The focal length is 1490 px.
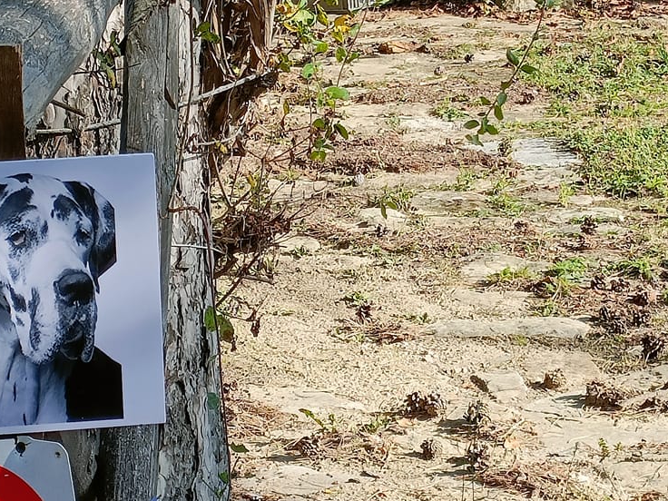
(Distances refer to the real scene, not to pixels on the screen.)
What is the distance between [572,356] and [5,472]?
11.0ft

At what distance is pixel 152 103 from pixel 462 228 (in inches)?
156

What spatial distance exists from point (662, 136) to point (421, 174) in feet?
3.87

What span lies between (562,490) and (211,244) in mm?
1281

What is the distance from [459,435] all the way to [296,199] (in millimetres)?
2436

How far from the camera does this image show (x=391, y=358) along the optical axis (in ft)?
15.3

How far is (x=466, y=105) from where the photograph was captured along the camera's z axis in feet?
25.3

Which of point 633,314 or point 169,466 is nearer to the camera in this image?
point 169,466

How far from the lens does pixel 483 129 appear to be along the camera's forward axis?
3.49m

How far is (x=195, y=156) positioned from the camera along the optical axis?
9.62ft

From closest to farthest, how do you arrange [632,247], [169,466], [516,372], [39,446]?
1. [39,446]
2. [169,466]
3. [516,372]
4. [632,247]

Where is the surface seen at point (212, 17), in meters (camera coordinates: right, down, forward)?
(-0.26, -0.51, 3.26)

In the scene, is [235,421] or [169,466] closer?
[169,466]

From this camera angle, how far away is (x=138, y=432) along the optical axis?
5.57ft

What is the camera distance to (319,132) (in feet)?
11.7

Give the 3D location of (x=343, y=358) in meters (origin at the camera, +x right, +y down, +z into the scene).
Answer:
(0.03, 0.34, 4.68)

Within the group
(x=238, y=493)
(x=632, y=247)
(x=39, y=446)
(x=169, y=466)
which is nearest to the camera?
(x=39, y=446)

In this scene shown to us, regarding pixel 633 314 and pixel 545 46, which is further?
pixel 545 46

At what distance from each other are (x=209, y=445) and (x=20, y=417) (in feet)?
5.19

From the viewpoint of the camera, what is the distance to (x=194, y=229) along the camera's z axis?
2.92m

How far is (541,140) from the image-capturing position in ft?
23.4

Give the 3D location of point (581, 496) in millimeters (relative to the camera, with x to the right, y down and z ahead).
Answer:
(616, 614, 3712)

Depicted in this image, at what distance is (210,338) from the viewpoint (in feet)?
9.84
